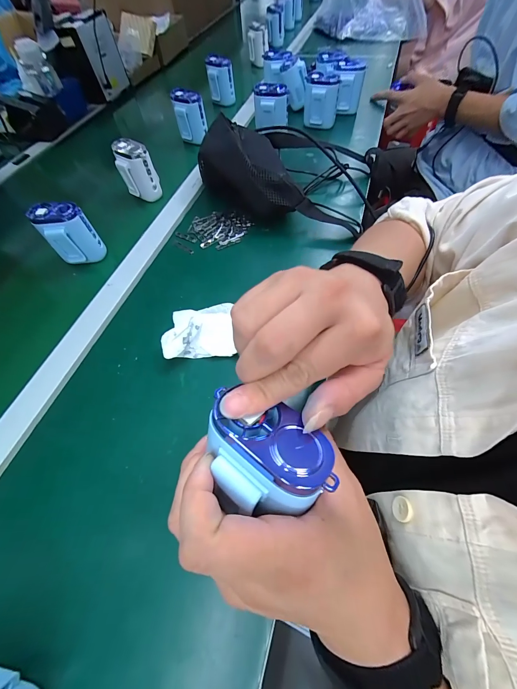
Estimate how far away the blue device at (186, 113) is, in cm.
59.8
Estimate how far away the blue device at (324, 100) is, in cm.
57.5
